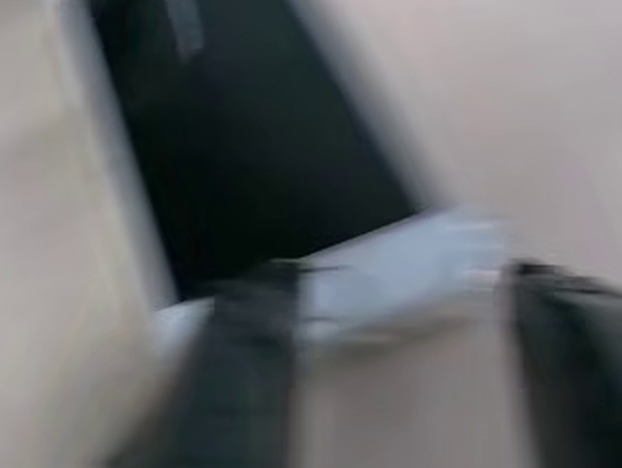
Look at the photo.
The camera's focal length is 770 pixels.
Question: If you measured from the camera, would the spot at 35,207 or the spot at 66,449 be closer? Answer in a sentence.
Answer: Of the spot at 35,207 and the spot at 66,449, the one in front from the camera's view is the spot at 66,449.

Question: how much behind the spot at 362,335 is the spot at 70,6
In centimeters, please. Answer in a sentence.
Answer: Relative to the spot at 362,335, the spot at 70,6 is further back by 5.6 cm.

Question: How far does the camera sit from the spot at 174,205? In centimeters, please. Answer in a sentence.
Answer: The z-distance from the camera to the spot at 174,205 is 14.0 cm.

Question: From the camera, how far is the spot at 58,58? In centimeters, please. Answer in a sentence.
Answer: The spot at 58,58 sits 16.7 cm from the camera.

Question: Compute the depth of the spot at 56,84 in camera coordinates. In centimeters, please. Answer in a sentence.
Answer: The spot at 56,84 is at a depth of 16.2 cm.

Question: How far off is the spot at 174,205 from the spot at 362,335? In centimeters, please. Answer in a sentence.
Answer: As the crow flies, the spot at 362,335 to the spot at 174,205 is 4.5 cm.

